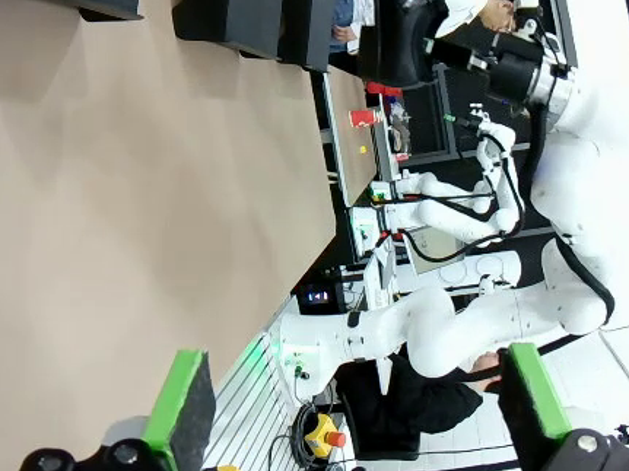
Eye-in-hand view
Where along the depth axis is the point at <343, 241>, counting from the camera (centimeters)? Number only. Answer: 219.4
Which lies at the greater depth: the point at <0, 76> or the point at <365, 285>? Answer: point at <365, 285>
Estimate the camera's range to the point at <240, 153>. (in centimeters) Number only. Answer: 74.4
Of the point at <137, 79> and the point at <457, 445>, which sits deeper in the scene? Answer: point at <457, 445>
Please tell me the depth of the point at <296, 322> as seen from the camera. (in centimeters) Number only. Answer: 118.8
